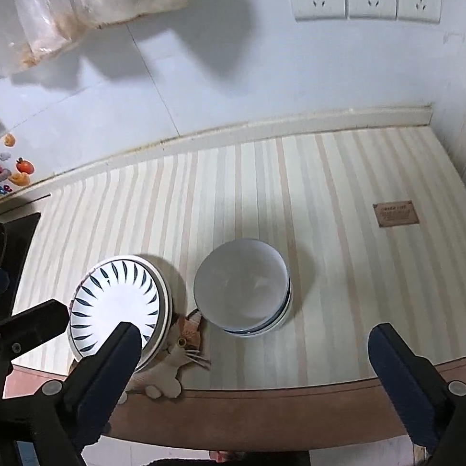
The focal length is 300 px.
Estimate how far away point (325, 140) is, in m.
0.564
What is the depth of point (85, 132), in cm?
54.7
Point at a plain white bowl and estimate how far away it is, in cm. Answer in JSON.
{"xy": [246, 262], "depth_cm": 38.6}
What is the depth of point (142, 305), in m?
0.442
